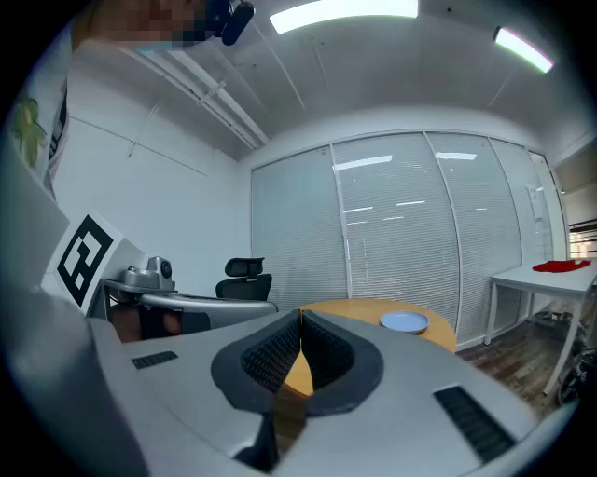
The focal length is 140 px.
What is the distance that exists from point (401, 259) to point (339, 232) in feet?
2.176

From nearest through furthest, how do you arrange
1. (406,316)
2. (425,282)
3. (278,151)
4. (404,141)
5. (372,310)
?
(406,316) → (372,310) → (425,282) → (404,141) → (278,151)

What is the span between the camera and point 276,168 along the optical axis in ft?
5.651

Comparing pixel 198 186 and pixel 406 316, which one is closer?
pixel 406 316

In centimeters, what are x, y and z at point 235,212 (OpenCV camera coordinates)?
(-87.7, -38.8, 181.8)

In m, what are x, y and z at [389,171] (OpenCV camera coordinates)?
(0.948, -0.735, 1.264)

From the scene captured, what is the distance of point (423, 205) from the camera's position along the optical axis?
112.3 cm

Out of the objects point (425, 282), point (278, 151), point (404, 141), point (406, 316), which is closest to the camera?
point (406, 316)

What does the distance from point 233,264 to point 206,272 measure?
521 millimetres

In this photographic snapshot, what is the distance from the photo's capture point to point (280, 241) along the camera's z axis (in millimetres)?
1600

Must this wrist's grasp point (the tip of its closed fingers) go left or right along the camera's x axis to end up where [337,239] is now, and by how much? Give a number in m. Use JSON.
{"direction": "right", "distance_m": 0.382}

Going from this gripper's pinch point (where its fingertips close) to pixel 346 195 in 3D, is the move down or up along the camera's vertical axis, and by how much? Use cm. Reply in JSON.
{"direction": "up", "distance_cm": 53.5}

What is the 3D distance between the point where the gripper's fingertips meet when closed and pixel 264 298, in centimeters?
133.4

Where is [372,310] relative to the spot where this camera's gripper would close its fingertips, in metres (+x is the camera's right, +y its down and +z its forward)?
(0.502, 0.420, 0.738)

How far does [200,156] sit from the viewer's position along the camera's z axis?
4.489ft

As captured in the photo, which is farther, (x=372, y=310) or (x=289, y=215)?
(x=289, y=215)

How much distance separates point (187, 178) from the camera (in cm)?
122.2

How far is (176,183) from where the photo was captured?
43.53 inches

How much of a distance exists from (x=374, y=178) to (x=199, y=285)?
2080 mm

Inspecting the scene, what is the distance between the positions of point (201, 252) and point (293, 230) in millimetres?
999

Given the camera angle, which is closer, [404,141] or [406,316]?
[406,316]

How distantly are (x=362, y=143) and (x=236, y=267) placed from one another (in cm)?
186.2

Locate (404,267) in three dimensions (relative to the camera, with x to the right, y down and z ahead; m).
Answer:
(0.986, 0.252, 1.148)

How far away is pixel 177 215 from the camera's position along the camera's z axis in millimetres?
1102

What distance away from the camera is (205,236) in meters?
1.350

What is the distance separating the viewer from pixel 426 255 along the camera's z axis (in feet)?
3.543

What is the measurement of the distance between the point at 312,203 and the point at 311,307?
1048 millimetres
